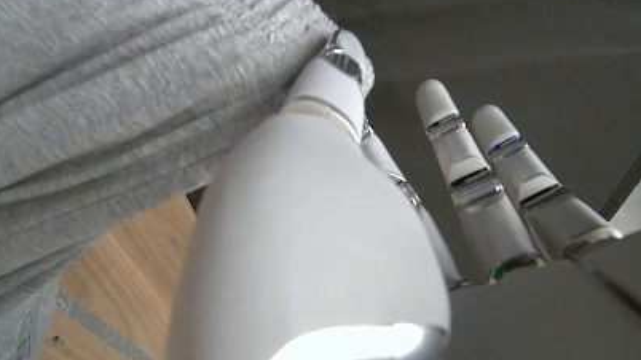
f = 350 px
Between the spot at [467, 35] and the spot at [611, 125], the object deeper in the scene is the spot at [611, 125].
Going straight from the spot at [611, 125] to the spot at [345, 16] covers 42.6 cm.
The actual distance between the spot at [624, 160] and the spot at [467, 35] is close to 36.7 cm.
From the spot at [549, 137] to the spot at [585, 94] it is 7.3 cm.
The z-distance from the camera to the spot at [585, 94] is 46.9 cm.
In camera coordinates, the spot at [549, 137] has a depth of 52.1 cm.
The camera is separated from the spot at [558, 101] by 47.7 cm.
